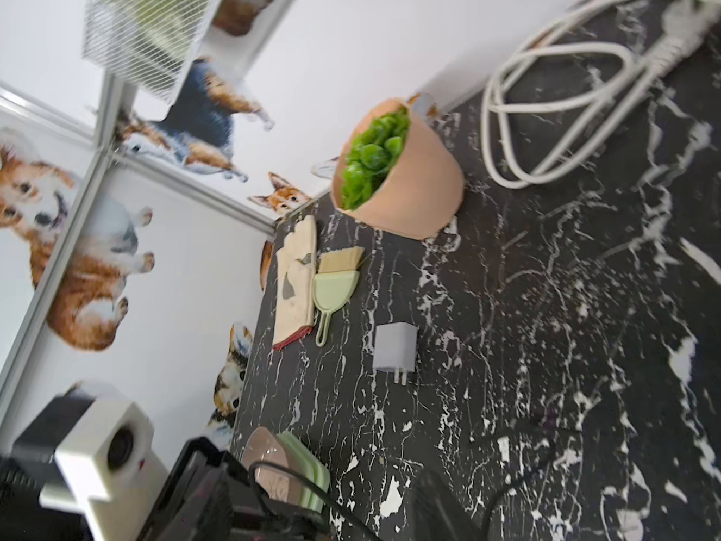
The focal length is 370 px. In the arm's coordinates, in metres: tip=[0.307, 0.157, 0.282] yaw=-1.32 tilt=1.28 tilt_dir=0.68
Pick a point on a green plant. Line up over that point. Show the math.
Green plant: pixel (376, 148)
Where the gripper would land: (682, 524)
Error right in the image ≈ -0.079 m
Error up in the image ≈ 0.306 m
Image right, in the arm's axes = (cos(yaw), sin(yaw)) = (cos(-1.32), sin(-1.32)) = (0.248, -0.969)
Image up, in the arm's axes = (-sin(yaw), cos(yaw)) = (0.969, 0.248)
Move = error right * image right + error up * image up = -0.079 * (0.248, -0.969) + 0.306 * (0.969, 0.248) = (0.277, 0.152) m
New position = tip + move = (0.307, 0.157) + (0.277, 0.152) = (0.584, 0.309) m
Length of the move = sqrt(0.277^2 + 0.152^2) = 0.316 m
Already lined up (within 0.02 m)? 0.316 >= 0.02, so no
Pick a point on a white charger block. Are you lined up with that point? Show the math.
White charger block: pixel (394, 336)
Where the gripper would land: (682, 524)
Error right in the image ≈ -0.192 m
Error up in the image ≈ 0.183 m
Image right, in the arm's axes = (cos(yaw), sin(yaw)) = (cos(-1.32), sin(-1.32)) = (0.248, -0.969)
Image up, in the arm's axes = (-sin(yaw), cos(yaw)) = (0.969, 0.248)
Move = error right * image right + error up * image up = -0.192 * (0.248, -0.969) + 0.183 * (0.969, 0.248) = (0.130, 0.231) m
New position = tip + move = (0.307, 0.157) + (0.130, 0.231) = (0.437, 0.388) m
Length of the move = sqrt(0.130^2 + 0.231^2) = 0.265 m
Lined up (within 0.02 m)? 0.265 >= 0.02, so no
